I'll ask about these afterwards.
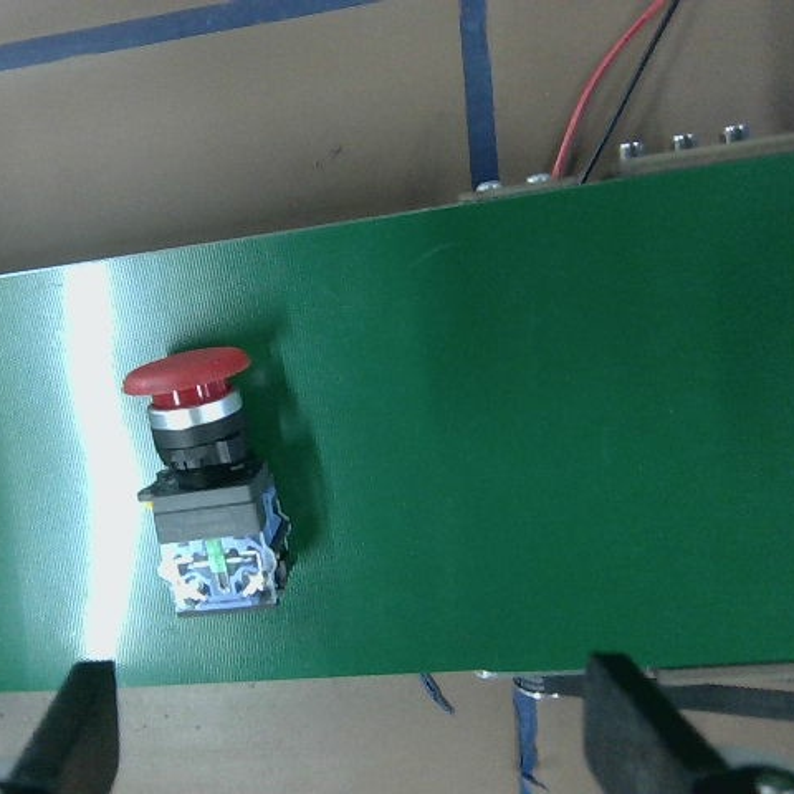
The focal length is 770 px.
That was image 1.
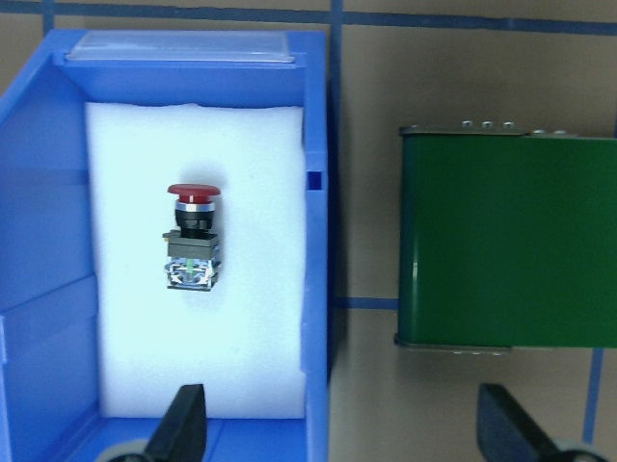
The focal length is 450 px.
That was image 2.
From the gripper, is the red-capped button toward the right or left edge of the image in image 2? left
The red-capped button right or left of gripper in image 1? left
